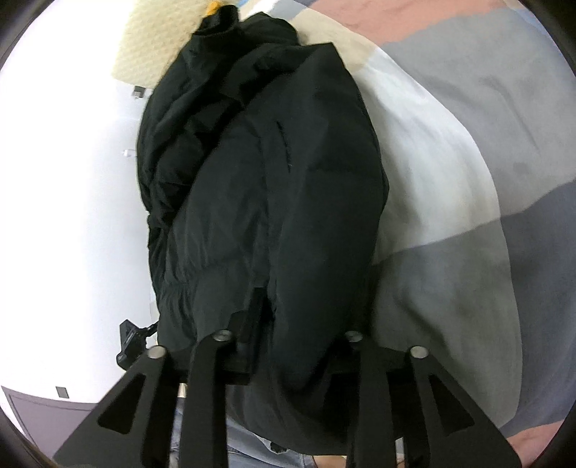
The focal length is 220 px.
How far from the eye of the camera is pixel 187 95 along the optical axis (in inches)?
8.31

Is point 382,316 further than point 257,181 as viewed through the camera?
No

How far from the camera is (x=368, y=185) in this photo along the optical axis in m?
0.103

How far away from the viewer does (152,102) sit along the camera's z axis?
0.265 meters

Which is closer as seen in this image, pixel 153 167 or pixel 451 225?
pixel 451 225

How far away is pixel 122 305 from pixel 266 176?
1409 mm

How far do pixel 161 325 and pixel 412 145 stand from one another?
1.566 ft

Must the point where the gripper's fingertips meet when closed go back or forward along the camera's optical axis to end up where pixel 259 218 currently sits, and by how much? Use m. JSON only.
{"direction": "forward", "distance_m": 0.045}

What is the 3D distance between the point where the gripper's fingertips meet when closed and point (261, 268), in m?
0.041

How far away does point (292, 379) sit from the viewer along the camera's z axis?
0.083 m

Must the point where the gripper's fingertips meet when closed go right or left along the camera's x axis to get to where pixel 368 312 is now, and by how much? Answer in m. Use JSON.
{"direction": "right", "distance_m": 0.050}

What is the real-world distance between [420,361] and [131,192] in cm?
165.1

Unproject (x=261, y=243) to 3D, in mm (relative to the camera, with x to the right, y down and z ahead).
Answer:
(-18, 4, 167)

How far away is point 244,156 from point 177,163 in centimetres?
13.8

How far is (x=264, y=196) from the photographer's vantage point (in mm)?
174

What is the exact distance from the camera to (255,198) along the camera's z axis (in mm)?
181

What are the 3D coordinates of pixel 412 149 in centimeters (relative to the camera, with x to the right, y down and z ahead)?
(7.9, -5.5, 11.3)

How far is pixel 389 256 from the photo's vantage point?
123 millimetres

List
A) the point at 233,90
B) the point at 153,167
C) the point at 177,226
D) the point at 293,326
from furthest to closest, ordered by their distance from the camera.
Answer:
1. the point at 177,226
2. the point at 153,167
3. the point at 233,90
4. the point at 293,326

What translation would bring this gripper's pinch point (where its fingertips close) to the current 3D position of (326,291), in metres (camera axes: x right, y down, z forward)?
(0.016, -0.014, -0.041)

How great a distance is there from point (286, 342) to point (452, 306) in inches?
3.55

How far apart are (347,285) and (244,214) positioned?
0.121m

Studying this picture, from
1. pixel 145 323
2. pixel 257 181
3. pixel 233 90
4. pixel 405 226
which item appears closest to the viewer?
pixel 405 226

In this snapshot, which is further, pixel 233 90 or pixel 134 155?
pixel 134 155

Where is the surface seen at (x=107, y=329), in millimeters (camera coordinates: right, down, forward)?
(-1090, 561, 933)

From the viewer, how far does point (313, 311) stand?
0.087 m

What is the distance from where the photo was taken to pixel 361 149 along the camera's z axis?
0.106 metres
